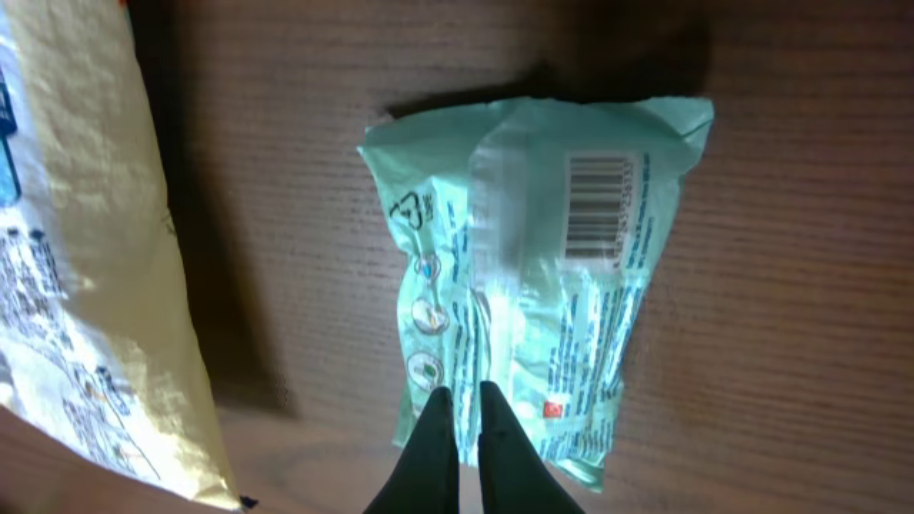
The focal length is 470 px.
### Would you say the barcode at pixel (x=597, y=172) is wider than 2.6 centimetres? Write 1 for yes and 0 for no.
0

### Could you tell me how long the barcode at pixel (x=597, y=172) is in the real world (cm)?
2.4 centimetres

